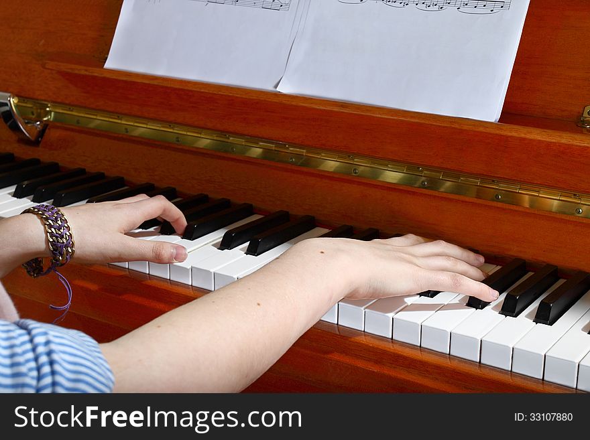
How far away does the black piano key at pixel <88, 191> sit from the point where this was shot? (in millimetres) 1159 mm
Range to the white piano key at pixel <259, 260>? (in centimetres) 99.3 cm
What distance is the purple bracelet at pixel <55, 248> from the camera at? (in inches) 38.6 in
